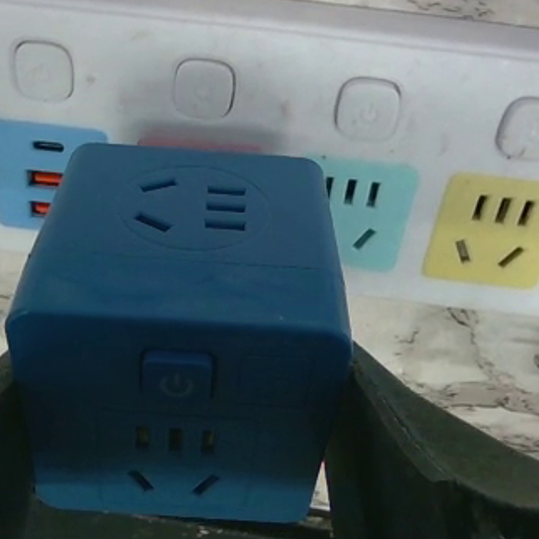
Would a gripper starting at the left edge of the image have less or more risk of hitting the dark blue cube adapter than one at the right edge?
more

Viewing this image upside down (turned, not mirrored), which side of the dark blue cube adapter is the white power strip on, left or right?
left

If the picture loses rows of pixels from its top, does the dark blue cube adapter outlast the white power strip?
yes

